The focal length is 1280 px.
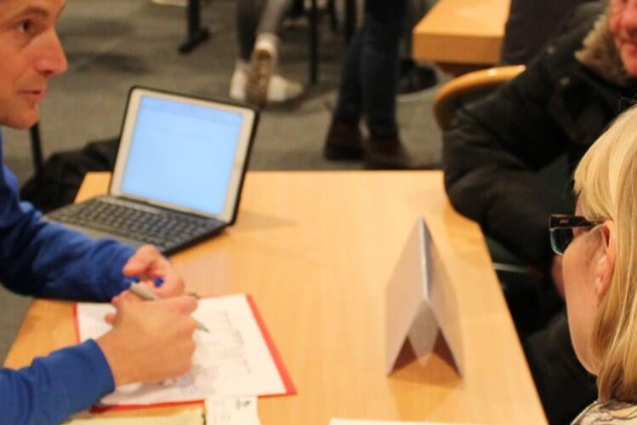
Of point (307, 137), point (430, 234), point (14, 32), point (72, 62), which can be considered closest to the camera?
point (14, 32)

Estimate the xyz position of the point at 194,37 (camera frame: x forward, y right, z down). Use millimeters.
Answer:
(6006, -581, -817)

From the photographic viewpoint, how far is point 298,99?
17.3 feet

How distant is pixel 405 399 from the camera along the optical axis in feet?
5.29

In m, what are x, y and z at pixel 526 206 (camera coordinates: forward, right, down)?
(2.18, 0.36, -0.01)

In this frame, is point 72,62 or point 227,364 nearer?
point 227,364

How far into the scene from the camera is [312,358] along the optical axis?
172 cm

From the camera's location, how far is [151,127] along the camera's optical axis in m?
2.23

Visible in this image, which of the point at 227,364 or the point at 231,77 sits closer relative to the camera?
the point at 227,364

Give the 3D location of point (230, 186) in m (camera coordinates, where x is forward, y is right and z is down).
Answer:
(2.15, -0.15, -0.04)

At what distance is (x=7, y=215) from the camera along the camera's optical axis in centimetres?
199

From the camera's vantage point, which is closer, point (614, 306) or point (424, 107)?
point (614, 306)

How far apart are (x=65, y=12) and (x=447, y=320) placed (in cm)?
516

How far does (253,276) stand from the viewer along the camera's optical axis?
6.47 feet

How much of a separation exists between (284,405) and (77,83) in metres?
4.09

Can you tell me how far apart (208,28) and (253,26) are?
48.1 inches

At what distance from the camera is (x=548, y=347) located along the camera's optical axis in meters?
2.02

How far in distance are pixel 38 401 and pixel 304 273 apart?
59 centimetres

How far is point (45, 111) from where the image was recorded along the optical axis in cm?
512

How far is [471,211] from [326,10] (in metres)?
4.42

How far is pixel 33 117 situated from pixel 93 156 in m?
1.45

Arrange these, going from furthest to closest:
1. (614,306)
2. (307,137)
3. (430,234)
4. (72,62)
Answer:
(72,62)
(307,137)
(430,234)
(614,306)

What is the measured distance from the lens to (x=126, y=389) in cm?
163
